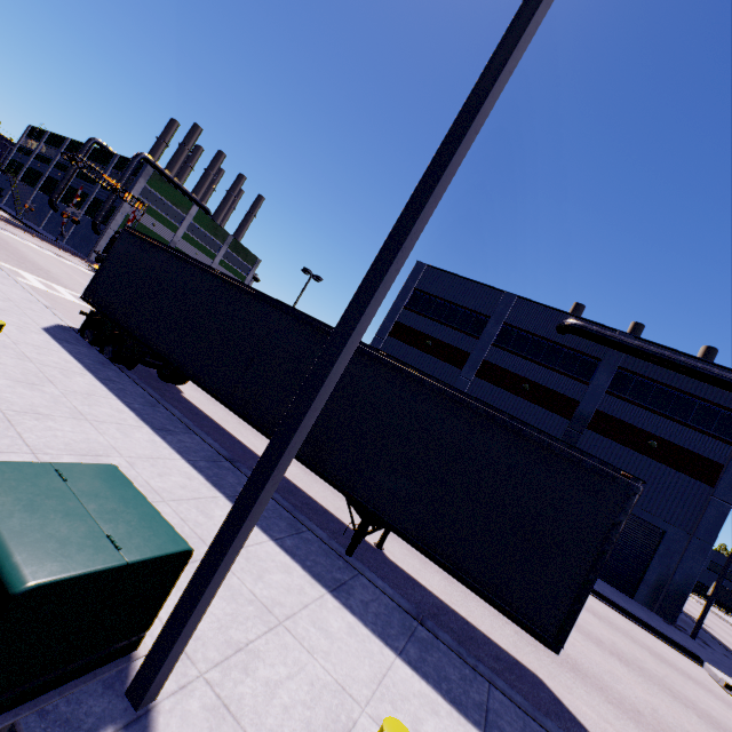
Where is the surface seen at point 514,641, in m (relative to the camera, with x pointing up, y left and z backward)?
(-6.05, -3.26, -8.05)

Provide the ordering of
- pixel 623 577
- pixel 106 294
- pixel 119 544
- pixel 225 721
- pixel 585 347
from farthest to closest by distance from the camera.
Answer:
pixel 585 347 > pixel 623 577 > pixel 106 294 > pixel 225 721 > pixel 119 544

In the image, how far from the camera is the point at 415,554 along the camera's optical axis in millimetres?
9906

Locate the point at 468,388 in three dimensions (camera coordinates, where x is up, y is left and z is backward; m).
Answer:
(-1.69, -7.74, -27.69)

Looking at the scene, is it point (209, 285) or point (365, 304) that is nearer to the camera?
point (365, 304)

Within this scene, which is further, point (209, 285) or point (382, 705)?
point (209, 285)

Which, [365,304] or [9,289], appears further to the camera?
[9,289]

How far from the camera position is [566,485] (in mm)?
5844

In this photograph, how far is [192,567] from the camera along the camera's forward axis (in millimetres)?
4469

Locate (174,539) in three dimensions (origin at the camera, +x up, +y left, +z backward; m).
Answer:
(-1.48, 1.64, -3.13)

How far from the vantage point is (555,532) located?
5734mm

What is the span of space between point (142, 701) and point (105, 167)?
70.0 m

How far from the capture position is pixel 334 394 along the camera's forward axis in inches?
305

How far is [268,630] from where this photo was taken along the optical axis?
13.7ft

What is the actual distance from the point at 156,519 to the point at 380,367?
498cm

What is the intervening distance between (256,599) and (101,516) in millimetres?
2468

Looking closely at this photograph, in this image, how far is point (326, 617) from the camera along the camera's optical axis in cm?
495

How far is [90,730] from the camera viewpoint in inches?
97.8

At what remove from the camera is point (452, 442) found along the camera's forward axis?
664 cm

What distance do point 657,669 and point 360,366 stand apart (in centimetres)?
1411

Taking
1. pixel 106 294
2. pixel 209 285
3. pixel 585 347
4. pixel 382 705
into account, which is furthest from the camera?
pixel 585 347

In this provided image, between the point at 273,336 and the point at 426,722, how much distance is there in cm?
719

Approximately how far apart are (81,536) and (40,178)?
3261 inches
